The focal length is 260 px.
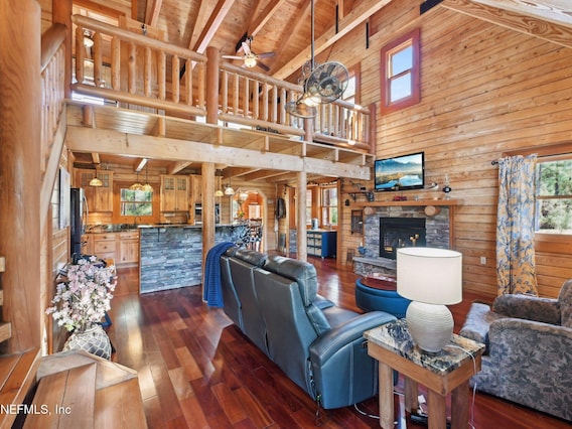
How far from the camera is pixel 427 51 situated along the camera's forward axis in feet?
17.6

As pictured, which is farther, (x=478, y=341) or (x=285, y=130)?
(x=285, y=130)

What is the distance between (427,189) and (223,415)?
5182 millimetres

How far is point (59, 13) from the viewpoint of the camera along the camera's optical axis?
2973mm

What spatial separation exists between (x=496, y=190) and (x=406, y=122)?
225 cm

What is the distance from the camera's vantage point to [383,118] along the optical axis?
6.16 metres

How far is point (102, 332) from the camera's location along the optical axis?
2367 mm

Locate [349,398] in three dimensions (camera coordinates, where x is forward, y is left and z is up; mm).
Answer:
(1883, -456, -1317)

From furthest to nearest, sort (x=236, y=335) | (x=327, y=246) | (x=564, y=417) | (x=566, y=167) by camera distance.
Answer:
(x=327, y=246) > (x=566, y=167) > (x=236, y=335) > (x=564, y=417)

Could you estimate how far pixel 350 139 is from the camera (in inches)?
240

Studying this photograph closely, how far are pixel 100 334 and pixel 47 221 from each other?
1092mm

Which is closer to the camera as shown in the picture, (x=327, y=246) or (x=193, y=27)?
(x=193, y=27)

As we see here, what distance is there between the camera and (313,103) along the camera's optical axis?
122 inches

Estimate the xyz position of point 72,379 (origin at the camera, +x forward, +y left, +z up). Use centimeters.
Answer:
(156, 130, -100)

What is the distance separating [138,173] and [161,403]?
6557 mm

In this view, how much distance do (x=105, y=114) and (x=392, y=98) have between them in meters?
5.61

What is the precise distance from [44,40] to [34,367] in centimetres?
264

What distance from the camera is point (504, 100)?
433cm

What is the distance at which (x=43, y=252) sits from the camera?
2.15 metres

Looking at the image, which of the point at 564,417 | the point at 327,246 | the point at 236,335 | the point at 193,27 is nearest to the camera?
the point at 564,417

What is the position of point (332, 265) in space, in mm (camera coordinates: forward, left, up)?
(6989, -1240, -1355)

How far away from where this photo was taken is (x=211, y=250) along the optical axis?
3.26m

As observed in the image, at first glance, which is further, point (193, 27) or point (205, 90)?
point (193, 27)
